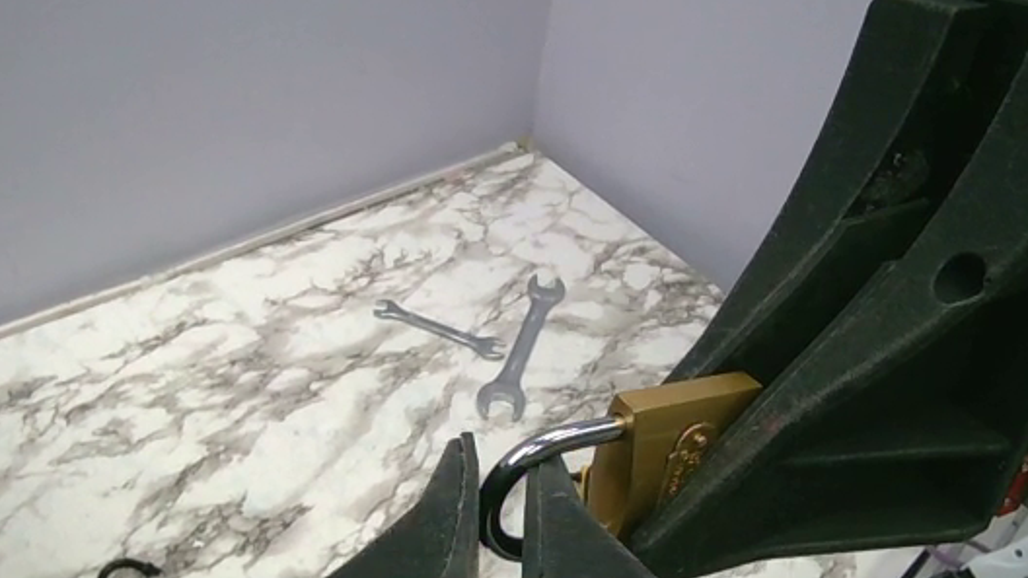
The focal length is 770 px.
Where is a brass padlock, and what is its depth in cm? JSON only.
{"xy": [676, 421], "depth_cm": 14.5}
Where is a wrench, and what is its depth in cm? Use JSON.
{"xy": [542, 298], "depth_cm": 87.9}
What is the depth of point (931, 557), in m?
0.72
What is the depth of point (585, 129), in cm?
104.8
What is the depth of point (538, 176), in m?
1.05
